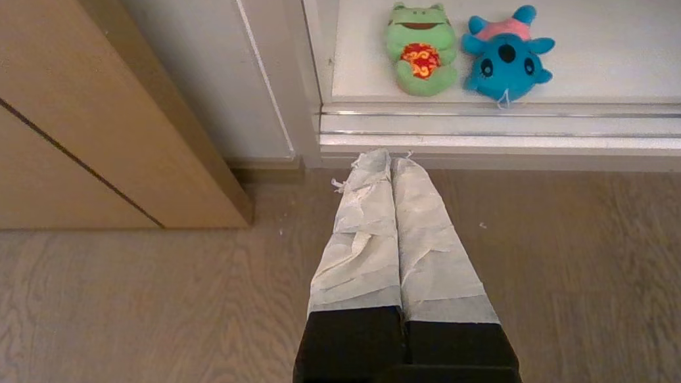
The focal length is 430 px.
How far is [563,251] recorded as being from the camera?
0.731 metres

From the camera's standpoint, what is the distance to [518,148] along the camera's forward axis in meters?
0.750

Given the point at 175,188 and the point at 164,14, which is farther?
the point at 175,188

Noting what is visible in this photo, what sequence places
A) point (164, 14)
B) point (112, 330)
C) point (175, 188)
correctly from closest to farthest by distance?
1. point (164, 14)
2. point (175, 188)
3. point (112, 330)

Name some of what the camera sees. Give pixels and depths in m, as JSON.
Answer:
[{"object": "wooden floor", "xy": [121, 309], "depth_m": 0.746}]

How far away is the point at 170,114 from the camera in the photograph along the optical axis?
1.486ft

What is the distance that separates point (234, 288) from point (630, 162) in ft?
2.481

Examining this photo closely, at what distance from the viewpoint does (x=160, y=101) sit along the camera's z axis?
16.94 inches

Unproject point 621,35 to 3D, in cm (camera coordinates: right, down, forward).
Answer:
(55.0, -30.7, 81.0)

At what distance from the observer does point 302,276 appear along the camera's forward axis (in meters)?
0.745

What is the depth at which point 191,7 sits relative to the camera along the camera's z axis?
455 millimetres

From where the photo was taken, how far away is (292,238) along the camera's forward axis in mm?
777

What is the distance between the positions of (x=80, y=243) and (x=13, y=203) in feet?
0.518

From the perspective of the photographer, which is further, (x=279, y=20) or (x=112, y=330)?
(x=112, y=330)

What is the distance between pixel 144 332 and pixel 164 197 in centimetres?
26.0

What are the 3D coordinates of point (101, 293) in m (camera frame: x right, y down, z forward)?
(-0.425, 0.182, 0.759)

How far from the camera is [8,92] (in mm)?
407

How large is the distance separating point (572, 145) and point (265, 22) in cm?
57.3
